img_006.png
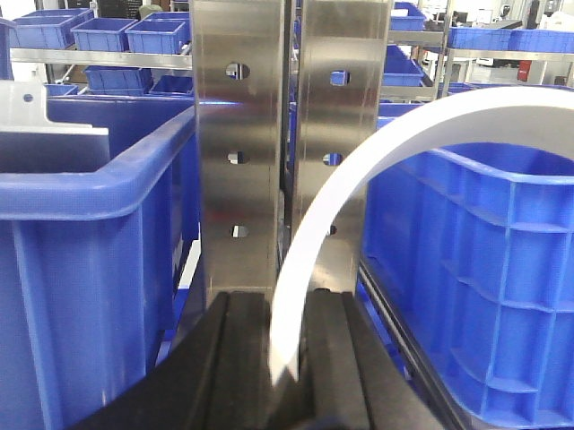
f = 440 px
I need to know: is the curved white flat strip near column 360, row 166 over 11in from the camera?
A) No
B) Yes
A
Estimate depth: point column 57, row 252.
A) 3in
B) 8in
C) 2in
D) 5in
B
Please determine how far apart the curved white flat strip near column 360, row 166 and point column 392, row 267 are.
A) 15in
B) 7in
A
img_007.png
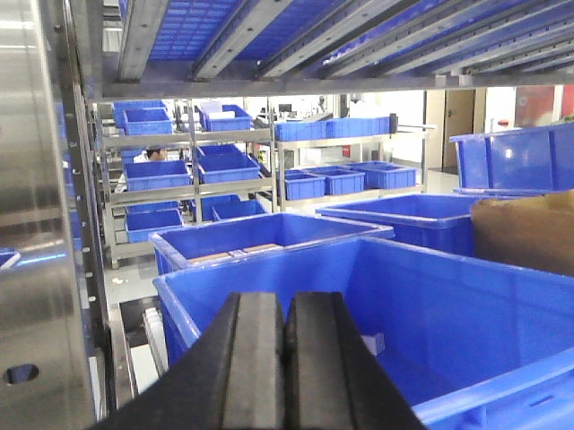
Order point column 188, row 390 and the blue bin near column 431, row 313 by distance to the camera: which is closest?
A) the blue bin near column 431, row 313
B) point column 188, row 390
B
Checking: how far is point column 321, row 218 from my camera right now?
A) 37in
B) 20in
A
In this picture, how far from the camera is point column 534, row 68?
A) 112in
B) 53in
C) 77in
B
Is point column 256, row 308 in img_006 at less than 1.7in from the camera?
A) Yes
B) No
B
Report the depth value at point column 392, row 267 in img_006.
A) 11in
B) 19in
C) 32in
B
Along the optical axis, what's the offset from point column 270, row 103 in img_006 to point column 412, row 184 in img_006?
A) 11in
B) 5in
B
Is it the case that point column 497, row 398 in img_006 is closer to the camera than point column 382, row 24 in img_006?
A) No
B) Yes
A
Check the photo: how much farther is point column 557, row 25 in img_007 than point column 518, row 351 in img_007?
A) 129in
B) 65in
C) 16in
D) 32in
C
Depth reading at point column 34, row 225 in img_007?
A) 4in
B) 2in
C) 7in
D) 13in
C
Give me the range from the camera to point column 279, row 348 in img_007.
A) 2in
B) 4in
B
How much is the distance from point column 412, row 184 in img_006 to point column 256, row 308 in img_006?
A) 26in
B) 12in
B
